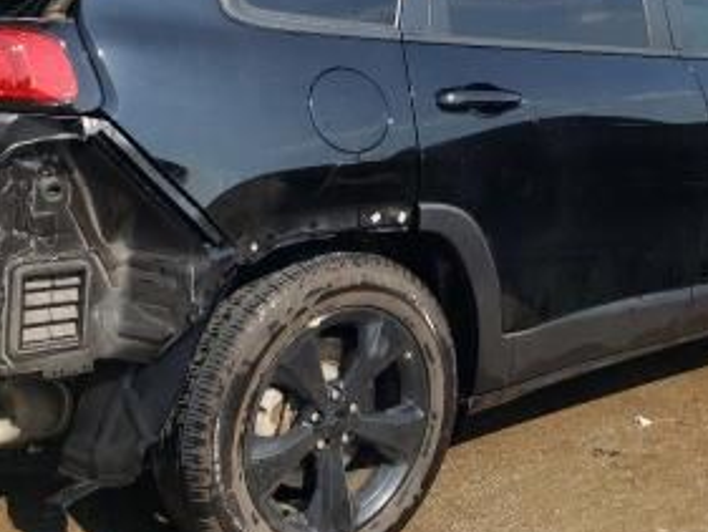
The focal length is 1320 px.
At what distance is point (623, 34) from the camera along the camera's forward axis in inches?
155

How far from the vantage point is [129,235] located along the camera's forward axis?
2933 millimetres

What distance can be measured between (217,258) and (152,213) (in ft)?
0.65

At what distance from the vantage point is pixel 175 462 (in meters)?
3.15

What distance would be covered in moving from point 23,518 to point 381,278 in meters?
1.29

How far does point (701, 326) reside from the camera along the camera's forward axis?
4334mm

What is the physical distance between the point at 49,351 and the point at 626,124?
72.1 inches

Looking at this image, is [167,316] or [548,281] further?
[548,281]

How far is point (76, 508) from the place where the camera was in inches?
152

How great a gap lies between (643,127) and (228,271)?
1.47 m

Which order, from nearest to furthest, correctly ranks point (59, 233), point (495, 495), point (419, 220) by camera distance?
1. point (59, 233)
2. point (419, 220)
3. point (495, 495)

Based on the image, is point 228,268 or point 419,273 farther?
point 419,273

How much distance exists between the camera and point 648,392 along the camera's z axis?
4868 millimetres

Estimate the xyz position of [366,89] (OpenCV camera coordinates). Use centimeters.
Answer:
(3, -44, 326)

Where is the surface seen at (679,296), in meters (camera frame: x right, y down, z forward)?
(1.02, 0.09, 4.15)

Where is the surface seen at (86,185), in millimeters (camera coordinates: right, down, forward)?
(-579, -176, 2853)

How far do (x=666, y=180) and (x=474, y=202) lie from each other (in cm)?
79

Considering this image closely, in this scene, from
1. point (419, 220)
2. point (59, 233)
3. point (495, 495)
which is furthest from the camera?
point (495, 495)

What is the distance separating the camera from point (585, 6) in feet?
12.6

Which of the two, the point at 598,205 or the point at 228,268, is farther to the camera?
the point at 598,205

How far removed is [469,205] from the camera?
348 cm

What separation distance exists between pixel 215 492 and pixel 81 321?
0.55 meters

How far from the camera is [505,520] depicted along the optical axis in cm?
385
